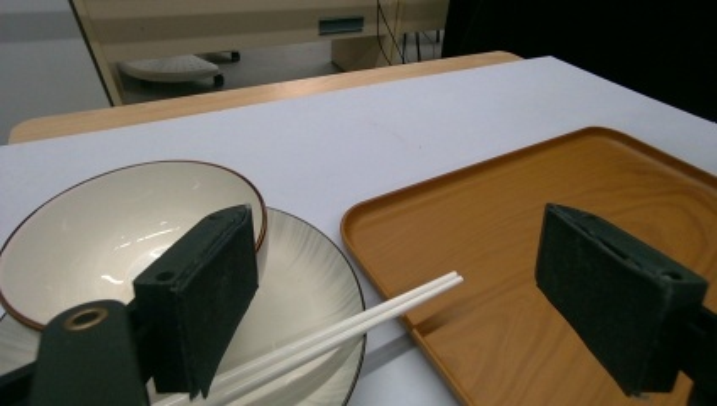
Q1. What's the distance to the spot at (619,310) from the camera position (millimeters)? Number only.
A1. 69

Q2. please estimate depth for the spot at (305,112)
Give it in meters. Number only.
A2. 0.430

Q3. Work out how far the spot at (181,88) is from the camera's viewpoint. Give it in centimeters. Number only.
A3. 166.7

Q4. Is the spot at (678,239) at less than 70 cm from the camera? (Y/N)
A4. Y

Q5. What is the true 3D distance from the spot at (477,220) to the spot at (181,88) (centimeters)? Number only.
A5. 172.2

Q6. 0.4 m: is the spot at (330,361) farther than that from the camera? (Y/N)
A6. N

